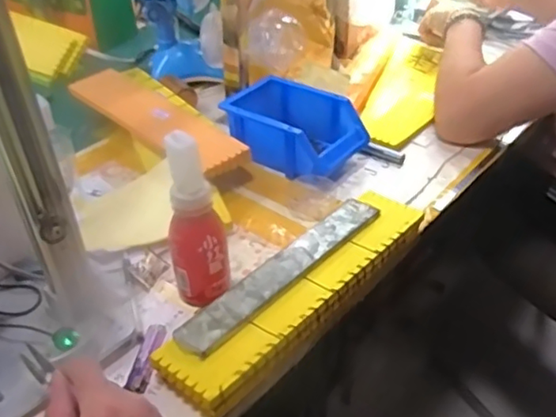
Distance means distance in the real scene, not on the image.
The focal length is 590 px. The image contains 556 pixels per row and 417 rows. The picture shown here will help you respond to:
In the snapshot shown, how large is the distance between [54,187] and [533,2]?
1047mm

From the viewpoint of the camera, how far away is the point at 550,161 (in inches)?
40.35

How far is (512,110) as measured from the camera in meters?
0.88

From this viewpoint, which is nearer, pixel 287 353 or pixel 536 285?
pixel 287 353

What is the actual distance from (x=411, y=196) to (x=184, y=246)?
359 millimetres

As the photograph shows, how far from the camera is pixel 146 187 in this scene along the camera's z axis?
808mm

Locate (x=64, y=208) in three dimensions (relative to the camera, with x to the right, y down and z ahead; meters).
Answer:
(-0.193, 0.001, 0.534)

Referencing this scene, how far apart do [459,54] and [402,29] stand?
369 millimetres

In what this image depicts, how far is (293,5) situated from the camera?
3.277 feet

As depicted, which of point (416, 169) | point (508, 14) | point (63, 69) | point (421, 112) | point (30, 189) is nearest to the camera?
point (30, 189)

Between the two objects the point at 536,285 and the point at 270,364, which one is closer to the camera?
the point at 270,364

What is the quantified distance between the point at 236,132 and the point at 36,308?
397 millimetres

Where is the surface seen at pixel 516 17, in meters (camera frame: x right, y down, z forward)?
(0.529, -0.418, 1.376)

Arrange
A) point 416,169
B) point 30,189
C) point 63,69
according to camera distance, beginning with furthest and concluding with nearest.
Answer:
point 63,69 > point 416,169 > point 30,189

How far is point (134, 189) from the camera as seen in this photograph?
0.82 metres

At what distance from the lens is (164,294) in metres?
0.66

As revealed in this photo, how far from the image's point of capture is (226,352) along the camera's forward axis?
1.731 feet

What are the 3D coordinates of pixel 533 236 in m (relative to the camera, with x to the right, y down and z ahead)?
(0.451, 0.053, 1.047)

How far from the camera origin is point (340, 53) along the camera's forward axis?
1.17 m

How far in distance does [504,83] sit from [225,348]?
58.8cm

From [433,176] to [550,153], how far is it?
316mm

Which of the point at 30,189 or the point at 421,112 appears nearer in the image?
the point at 30,189

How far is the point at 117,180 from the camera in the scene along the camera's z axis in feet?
2.94
